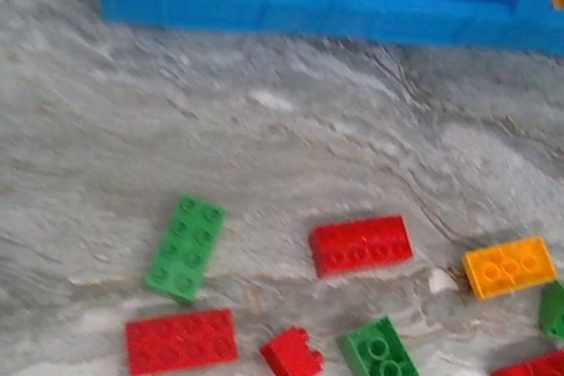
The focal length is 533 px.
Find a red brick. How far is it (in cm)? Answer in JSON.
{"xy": [360, 245], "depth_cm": 35.3}
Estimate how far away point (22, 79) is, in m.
0.364
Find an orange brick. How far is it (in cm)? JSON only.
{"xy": [509, 266], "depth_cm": 37.0}
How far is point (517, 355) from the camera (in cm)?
37.0
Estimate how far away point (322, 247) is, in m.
0.348
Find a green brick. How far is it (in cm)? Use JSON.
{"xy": [185, 246], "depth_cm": 33.0}
